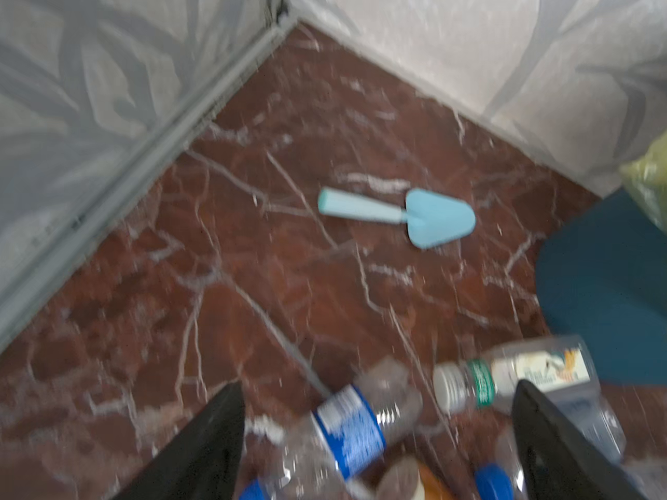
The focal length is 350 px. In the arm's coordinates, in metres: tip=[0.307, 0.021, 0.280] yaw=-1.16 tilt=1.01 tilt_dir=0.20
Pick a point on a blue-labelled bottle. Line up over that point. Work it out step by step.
Blue-labelled bottle: at (349, 427)
Going straight down, the gripper lands at: (280, 413)
Offset right in the image: about 0.050 m
Offset up in the image: about -0.010 m
Image right, in the arm's axes = (cos(yaw), sin(yaw)) = (cos(-1.16), sin(-1.16)) = (0.399, -0.917)
Image up, in the arm's axes = (-sin(yaw), cos(yaw)) = (0.917, 0.399)
Move = offset right * image right + offset up * image up = 0.050 * (0.399, -0.917) + (-0.010) * (0.917, 0.399) = (0.011, -0.050) m
New position = tip + move = (0.307, 0.021) + (0.011, -0.050) = (0.318, -0.029) m
Distance to move = sqrt(0.011^2 + (-0.050)^2) = 0.051 m
Lined up already (within 0.02 m)? 0.051 >= 0.02, so no
